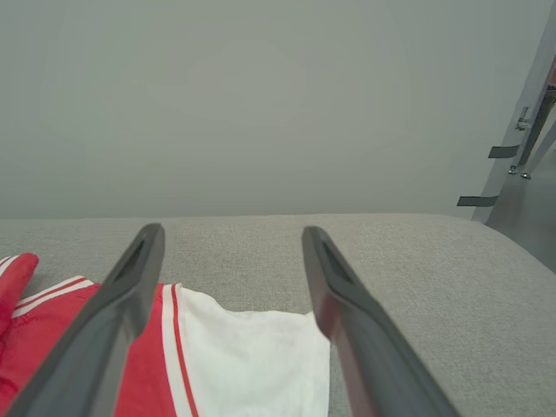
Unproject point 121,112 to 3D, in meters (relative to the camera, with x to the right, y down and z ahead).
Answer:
(-0.235, -0.146, 0.497)

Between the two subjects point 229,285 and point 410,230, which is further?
point 410,230

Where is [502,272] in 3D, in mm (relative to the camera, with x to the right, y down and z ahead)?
(209, 60, 364)

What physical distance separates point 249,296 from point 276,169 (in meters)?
0.30

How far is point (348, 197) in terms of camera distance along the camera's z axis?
59.0 centimetres

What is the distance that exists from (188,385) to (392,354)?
7.34 inches

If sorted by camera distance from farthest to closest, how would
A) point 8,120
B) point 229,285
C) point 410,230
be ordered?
1. point 8,120
2. point 410,230
3. point 229,285

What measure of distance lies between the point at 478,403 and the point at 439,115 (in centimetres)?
39.4

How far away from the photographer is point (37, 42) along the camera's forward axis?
0.44m

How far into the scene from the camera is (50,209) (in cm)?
58.1

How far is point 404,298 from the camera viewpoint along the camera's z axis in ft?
1.03

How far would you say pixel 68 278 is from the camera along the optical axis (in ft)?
0.93

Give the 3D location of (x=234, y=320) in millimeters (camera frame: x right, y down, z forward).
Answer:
(-34, 86, 267)

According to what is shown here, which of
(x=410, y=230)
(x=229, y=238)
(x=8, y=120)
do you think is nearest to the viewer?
(x=229, y=238)

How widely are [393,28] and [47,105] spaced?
1.647 feet

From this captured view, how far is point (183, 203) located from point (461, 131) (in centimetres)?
43.5

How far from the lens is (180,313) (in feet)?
0.85

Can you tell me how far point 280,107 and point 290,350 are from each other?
354 mm

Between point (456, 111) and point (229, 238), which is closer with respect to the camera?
point (229, 238)

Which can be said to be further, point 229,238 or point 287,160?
point 287,160

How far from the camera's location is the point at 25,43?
0.44 meters

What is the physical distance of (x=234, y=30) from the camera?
1.478ft

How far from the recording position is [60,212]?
58.5 cm
